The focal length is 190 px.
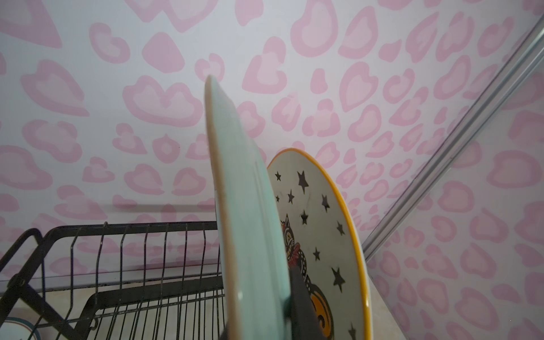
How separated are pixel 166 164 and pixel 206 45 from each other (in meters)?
0.19

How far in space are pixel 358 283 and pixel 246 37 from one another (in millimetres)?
286

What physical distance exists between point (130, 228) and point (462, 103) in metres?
0.64

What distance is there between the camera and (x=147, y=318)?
1.188 ft

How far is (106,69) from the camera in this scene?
0.24m

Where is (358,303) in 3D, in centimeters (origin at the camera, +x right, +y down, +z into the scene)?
(5.0, 7.1, 10.8)

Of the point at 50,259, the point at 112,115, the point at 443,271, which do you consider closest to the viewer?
the point at 112,115

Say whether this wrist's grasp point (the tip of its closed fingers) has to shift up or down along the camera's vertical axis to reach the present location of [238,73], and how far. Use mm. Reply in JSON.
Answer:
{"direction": "up", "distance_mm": 184}

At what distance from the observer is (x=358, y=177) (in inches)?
17.92

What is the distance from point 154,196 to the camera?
0.35 metres

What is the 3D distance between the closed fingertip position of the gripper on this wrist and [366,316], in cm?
5.9

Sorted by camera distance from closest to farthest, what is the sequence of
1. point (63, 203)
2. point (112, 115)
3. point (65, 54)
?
point (65, 54), point (112, 115), point (63, 203)

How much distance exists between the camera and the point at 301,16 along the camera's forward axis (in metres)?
0.26

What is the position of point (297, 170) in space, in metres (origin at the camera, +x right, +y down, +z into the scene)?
(0.026, 0.000, 0.185)

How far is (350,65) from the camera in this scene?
1.010 feet

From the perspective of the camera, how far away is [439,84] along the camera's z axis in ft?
1.18

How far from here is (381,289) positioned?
23.87 inches

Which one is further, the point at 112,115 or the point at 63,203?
the point at 63,203

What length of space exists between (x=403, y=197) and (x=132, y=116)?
0.64m

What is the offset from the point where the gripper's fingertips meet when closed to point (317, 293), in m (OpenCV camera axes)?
(0.040, 0.045, 0.065)

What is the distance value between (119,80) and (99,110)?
51 millimetres

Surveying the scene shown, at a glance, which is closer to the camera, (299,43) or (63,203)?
(299,43)

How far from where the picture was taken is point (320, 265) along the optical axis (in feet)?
0.51

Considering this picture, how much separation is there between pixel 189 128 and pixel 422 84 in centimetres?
42.3

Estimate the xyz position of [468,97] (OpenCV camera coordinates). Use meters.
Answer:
(0.409, -0.142, 0.391)

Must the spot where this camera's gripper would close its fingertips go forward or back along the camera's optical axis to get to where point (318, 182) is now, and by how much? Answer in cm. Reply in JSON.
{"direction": "forward", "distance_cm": 5.4}

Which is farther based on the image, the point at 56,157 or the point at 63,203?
the point at 63,203
